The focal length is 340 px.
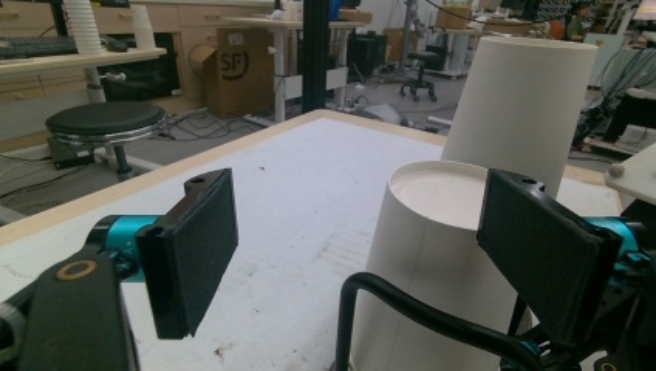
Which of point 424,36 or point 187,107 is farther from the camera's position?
point 424,36

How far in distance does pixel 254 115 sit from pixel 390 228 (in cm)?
272.9

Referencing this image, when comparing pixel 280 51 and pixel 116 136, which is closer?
pixel 116 136

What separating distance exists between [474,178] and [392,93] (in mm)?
3715

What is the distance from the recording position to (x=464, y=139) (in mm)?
185

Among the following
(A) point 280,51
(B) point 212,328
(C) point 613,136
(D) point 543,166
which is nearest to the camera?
(D) point 543,166

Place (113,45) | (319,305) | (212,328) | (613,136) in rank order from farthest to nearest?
(613,136)
(113,45)
(319,305)
(212,328)

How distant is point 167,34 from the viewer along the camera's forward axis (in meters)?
2.450

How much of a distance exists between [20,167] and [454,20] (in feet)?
9.495

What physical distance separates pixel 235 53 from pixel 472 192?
8.754 feet

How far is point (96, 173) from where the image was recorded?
5.700ft

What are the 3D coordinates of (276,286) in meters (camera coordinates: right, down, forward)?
(-0.044, 0.086, 0.284)

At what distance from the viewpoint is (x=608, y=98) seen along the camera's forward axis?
8.410 feet

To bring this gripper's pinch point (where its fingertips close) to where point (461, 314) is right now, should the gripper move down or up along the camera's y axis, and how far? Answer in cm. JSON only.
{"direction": "down", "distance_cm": 4.0}

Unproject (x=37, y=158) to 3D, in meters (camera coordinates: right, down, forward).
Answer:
(-1.618, -0.151, 1.855)

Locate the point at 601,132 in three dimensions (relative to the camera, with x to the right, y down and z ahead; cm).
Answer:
(213.0, -41.7, 259.8)

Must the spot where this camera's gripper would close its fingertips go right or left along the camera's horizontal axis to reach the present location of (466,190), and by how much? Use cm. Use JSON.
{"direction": "right", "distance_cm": 4.6}

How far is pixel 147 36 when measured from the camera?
144.9 centimetres

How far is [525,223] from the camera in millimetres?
78

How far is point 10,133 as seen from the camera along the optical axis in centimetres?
140.4

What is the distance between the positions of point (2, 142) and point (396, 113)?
2.299m

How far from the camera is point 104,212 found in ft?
1.206

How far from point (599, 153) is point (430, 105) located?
1.406m

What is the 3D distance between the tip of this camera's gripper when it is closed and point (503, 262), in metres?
0.047

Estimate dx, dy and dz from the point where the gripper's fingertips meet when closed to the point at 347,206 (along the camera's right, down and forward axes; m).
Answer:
(0.013, 0.017, 0.289)

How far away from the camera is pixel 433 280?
0.395 feet

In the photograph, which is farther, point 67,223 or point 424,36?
point 424,36
